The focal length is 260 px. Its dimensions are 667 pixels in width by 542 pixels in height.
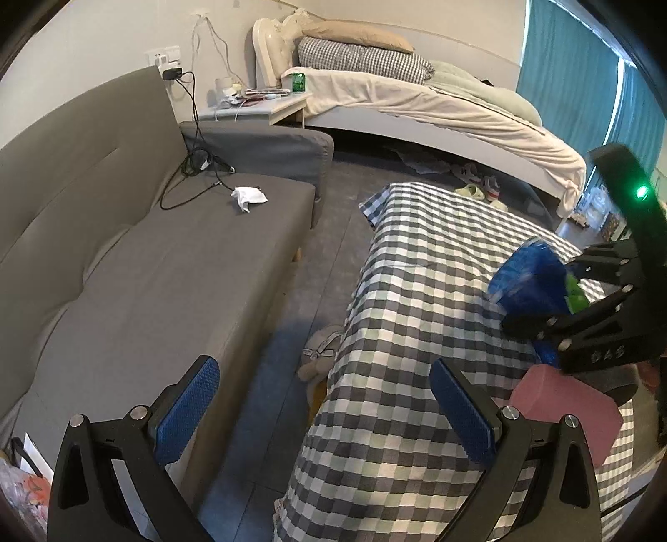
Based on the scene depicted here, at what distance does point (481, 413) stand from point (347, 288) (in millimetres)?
810

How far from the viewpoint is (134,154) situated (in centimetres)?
52.2

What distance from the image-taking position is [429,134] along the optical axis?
113.6cm

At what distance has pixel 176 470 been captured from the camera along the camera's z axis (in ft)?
0.897

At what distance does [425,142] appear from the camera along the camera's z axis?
1.177 metres

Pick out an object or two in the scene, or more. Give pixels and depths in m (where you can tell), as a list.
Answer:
- pink cup [562,392]
- checked tablecloth [417,292]: 0.209 m
- white tissue [247,198]: 0.594 m
- dark grey cup [616,385]
- black cable [195,166]
- bed [438,109]: 1.026 m

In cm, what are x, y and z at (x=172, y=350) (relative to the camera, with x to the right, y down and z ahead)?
(-25.8, 11.1, 37.4)

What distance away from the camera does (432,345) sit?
6.96 inches

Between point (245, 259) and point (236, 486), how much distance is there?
0.570 meters

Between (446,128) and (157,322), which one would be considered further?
(446,128)

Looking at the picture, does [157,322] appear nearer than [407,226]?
No

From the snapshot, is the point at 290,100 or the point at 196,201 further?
the point at 290,100

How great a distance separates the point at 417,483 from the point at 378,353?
0.095m

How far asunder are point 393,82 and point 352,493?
1550mm

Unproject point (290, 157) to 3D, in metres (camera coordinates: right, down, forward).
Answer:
(-0.100, -0.380, 0.693)

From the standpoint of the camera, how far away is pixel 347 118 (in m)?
1.196

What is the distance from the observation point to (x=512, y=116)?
41.61 inches

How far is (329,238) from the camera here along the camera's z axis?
1.023 m
